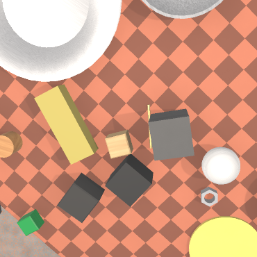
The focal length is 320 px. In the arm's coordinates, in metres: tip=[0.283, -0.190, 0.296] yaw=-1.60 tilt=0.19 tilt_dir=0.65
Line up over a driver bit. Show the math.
Driver bit: at (149, 115)
Where the gripper would land: (156, 102)
Gap right in the picture ≈ -0.009 m
Gap up in the picture ≈ -0.014 m
Picture right, in the arm's axes = (cos(yaw), sin(yaw)) = (cos(-1.60), sin(-1.60)) = (-0.029, -1.000)
Picture up, in the arm's axes = (-sin(yaw), cos(yaw)) = (1.000, -0.029)
Move = gap right × picture right + gap up × picture up = -0.009 × (-0.029, -1.000) + (-0.014) × (1.000, -0.029) = (-0.014, 0.009) m
Goal = tip + move = (0.283, -0.190) + (-0.014, 0.009) = (0.269, -0.181) m
Distance to move = √((-0.014)² + 0.009²) = 0.017 m
Lined up to begin with (within 0.02 m)? 0.017 < 0.02, so yes
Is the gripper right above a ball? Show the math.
Ball: at (221, 165)
Where the gripper would land: (156, 102)
Gap right in the picture ≈ 0.072 m
Gap up in the picture ≈ -0.063 m
Picture right, in the arm's axes = (cos(yaw), sin(yaw)) = (cos(-1.60), sin(-1.60)) = (-0.029, -1.000)
Picture up, in the arm's axes = (-sin(yaw), cos(yaw)) = (1.000, -0.029)
Move = gap right × picture right + gap up × picture up = 0.072 × (-0.029, -1.000) + (-0.063) × (1.000, -0.029) = (-0.065, -0.070) m
Goal = tip + move = (0.283, -0.190) + (-0.065, -0.070) = (0.218, -0.260) m
Distance to move = √((-0.065)² + (-0.070)²) = 0.096 m
Lined up (within 0.02 m)? 0.096 ≥ 0.02, so no
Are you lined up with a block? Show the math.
Block: at (171, 135)
Where the gripper would land: (156, 102)
Gap right in the picture ≈ 0.017 m
Gap up in the picture ≈ -0.027 m
Picture right, in the arm's axes = (cos(yaw), sin(yaw)) = (cos(-1.60), sin(-1.60)) = (-0.029, -1.000)
Picture up, in the arm's axes = (-sin(yaw), cos(yaw)) = (1.000, -0.029)
Move = gap right × picture right + gap up × picture up = 0.017 × (-0.029, -1.000) + (-0.027) × (1.000, -0.029) = (-0.027, -0.016) m
Goal = tip + move = (0.283, -0.190) + (-0.027, -0.016) = (0.256, -0.206) m
Distance to move = √((-0.027)² + (-0.016)²) = 0.031 m
Lined up (within 0.02 m)? 0.031 ≥ 0.02, so no
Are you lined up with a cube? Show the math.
Cube: at (130, 180)
Where the gripper would land: (156, 102)
Gap right in the picture ≈ -0.029 m
Gap up in the picture ≈ -0.083 m
Picture right, in the arm's axes = (cos(yaw), sin(yaw)) = (cos(-1.60), sin(-1.60)) = (-0.029, -1.000)
Picture up, in the arm's axes = (-sin(yaw), cos(yaw)) = (1.000, -0.029)
Move = gap right × picture right + gap up × picture up = -0.029 × (-0.029, -1.000) + (-0.083) × (1.000, -0.029) = (-0.082, 0.031) m
Goal = tip + move = (0.283, -0.190) + (-0.082, 0.031) = (0.201, -0.159) m
Distance to move = √((-0.082)² + 0.031²) = 0.088 m
Lined up (within 0.02 m)? 0.088 ≥ 0.02, so no
